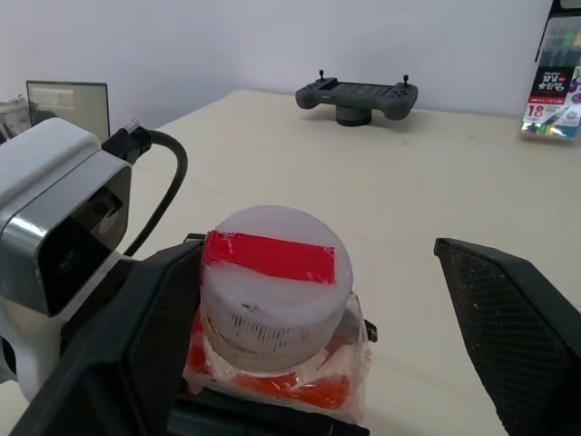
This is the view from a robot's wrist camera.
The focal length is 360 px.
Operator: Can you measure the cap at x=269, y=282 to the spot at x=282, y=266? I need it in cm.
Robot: 0.5
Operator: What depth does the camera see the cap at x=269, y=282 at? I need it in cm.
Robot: 8.6
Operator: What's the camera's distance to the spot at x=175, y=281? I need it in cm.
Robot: 7.7
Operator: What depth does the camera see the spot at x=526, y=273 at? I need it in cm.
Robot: 7.2
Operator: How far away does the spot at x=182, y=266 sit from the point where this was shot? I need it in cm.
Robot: 8.2
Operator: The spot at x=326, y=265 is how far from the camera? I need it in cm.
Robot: 8.9
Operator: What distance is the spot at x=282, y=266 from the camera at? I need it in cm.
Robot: 8.8
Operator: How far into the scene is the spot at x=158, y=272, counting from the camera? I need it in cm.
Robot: 7.5
